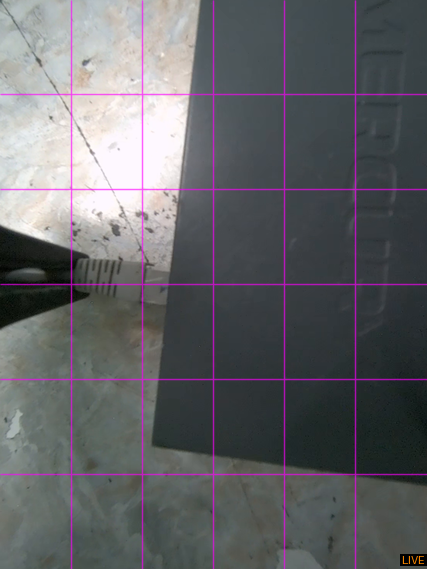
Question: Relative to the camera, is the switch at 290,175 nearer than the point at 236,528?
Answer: Yes

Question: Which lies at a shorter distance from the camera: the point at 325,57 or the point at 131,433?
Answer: point at 325,57

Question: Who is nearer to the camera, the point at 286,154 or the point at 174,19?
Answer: point at 286,154

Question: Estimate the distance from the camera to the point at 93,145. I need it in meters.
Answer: 0.10

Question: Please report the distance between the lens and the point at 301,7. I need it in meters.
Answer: 0.07

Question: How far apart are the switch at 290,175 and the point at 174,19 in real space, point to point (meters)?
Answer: 0.09

